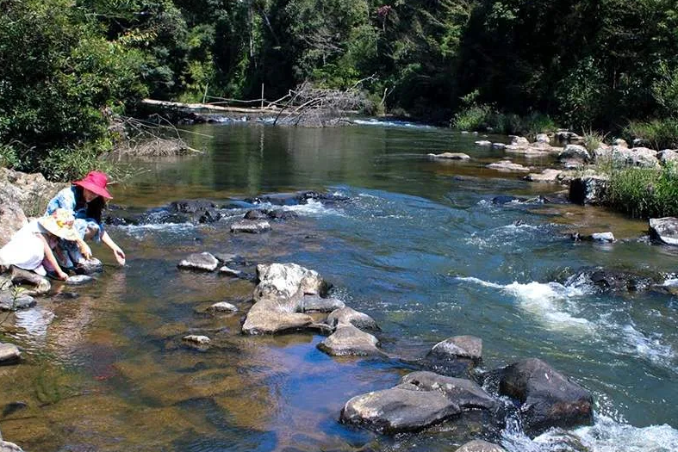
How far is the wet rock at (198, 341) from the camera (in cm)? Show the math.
Endpoints: (181, 338), (211, 342)
Physical size ~ 31.3 cm
Apparent size = sqrt((211 - 181)**2 + (342 - 338)**2) = 30 px
Focal length ~ 720 px
Depth = focal length * physical size / apparent size = 720 * 31.3 / 30 = 751.2 cm
